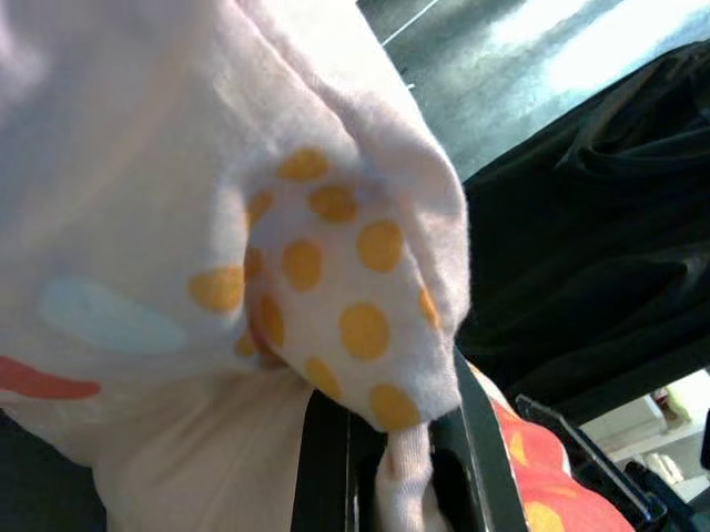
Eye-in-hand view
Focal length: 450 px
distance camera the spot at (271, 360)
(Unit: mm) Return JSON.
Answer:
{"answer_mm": 81}
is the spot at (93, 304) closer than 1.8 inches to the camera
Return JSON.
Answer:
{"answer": false}
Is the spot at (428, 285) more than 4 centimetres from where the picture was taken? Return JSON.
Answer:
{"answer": true}
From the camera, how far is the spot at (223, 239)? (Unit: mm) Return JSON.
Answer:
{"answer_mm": 61}
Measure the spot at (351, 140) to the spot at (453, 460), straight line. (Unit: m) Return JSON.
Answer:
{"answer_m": 0.048}
